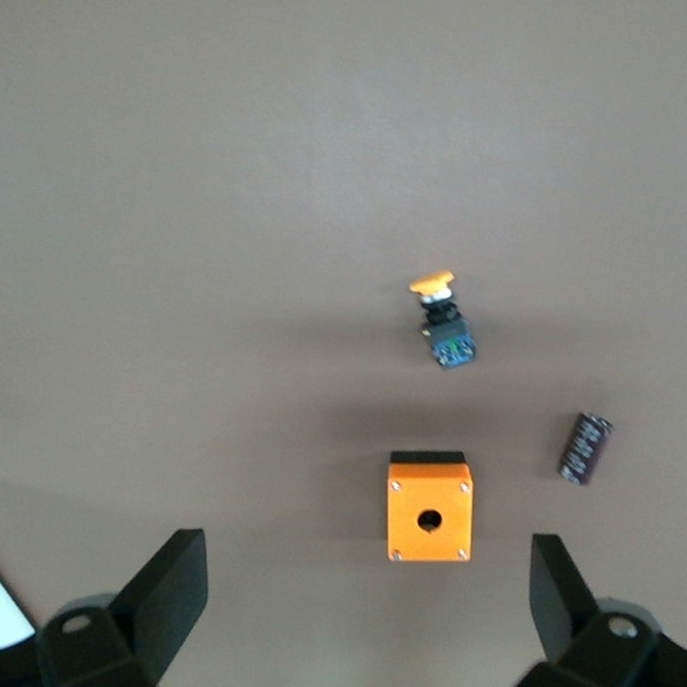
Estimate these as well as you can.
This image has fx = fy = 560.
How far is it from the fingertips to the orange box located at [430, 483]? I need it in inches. about 12.5 in
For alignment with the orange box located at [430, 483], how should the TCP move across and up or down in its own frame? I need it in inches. 1.2 in right, 3.7 in down
